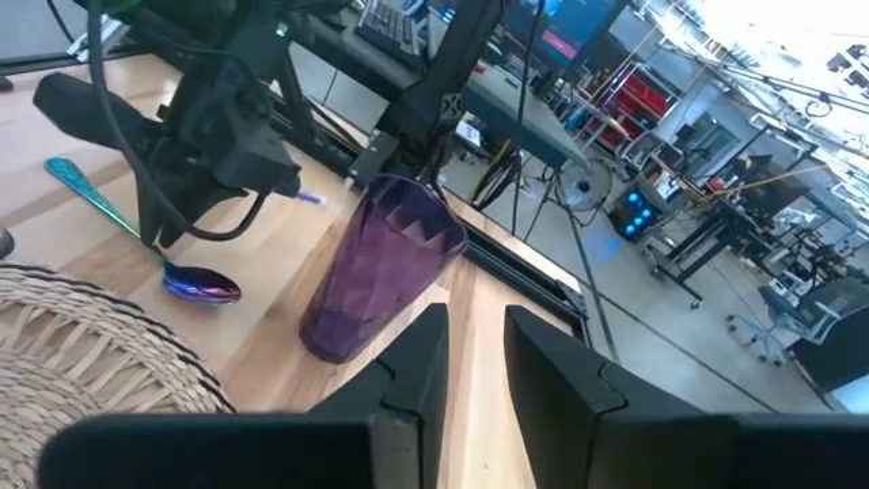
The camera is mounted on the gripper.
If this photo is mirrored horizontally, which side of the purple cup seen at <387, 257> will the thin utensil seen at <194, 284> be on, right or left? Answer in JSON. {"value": "right"}
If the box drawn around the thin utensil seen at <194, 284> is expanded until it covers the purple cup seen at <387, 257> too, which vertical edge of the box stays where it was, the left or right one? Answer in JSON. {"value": "left"}
